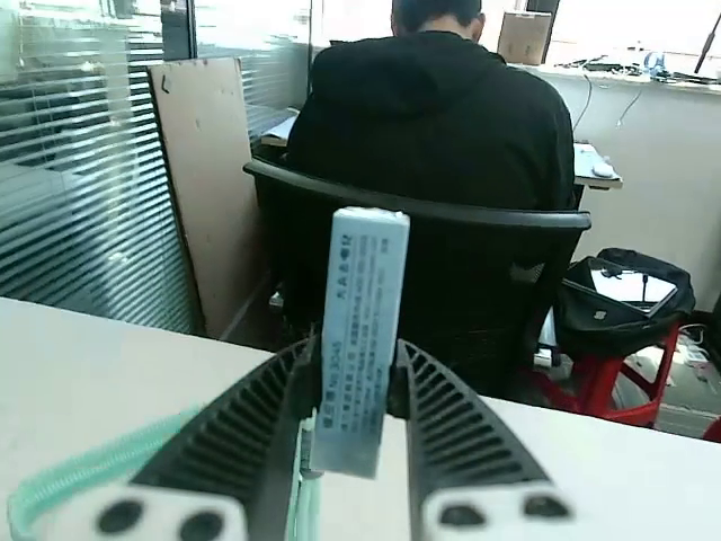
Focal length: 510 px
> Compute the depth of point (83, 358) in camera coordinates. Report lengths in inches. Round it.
~22 in
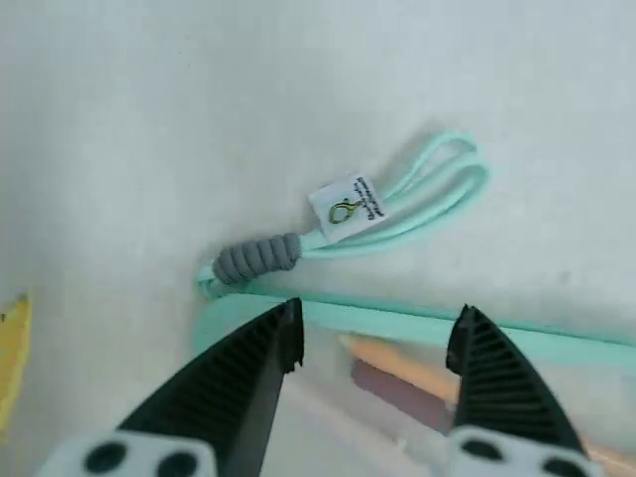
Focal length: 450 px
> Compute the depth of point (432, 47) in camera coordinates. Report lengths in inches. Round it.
~8 in
